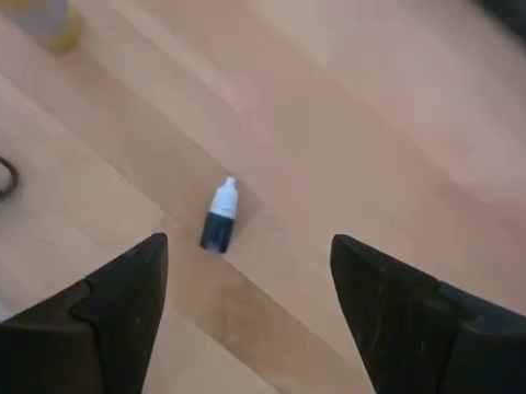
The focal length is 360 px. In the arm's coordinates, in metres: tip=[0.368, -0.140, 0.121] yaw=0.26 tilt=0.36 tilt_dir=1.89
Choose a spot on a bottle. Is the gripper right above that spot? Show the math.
Bottle: at (217, 230)
Spot straight below the gripper: (241, 225)
Offset right in the picture ≈ -0.016 m
Offset up in the picture ≈ -0.002 m
Picture right, in the arm's axes = (cos(yaw), sin(yaw)) = (cos(0.26), sin(0.26)) = (0.966, 0.257)
Picture up, in the arm's axes = (-sin(yaw), cos(yaw)) = (-0.257, 0.966)
Move = offset right · picture right + offset up · picture up = -0.016 · (0.966, 0.257) + (-0.002) · (-0.257, 0.966) = (-0.015, -0.006) m
Goal = tip + move = (0.368, -0.140) + (-0.015, -0.006) = (0.353, -0.146) m
Length of the move = √((-0.015)² + (-0.006)²) = 0.016 m
Lined up (within 0.02 m)? 0.016 < 0.02, so yes
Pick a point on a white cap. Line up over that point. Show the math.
White cap: at (225, 201)
Spot straight below the gripper: (241, 225)
Offset right in the picture ≈ -0.010 m
Offset up in the picture ≈ 0.015 m
Picture right, in the arm's axes = (cos(yaw), sin(yaw)) = (cos(0.26), sin(0.26)) = (0.966, 0.257)
Picture up, in the arm's axes = (-sin(yaw), cos(yaw)) = (-0.257, 0.966)
Move = offset right · picture right + offset up · picture up = -0.010 · (0.966, 0.257) + 0.015 · (-0.257, 0.966) = (-0.014, 0.012) m
Goal = tip + move = (0.368, -0.140) + (-0.014, 0.012) = (0.354, -0.128) m
Length of the move = √((-0.014)² + 0.012²) = 0.018 m
Lined up to begin with (within 0.02 m)? 0.018 < 0.02, so yes
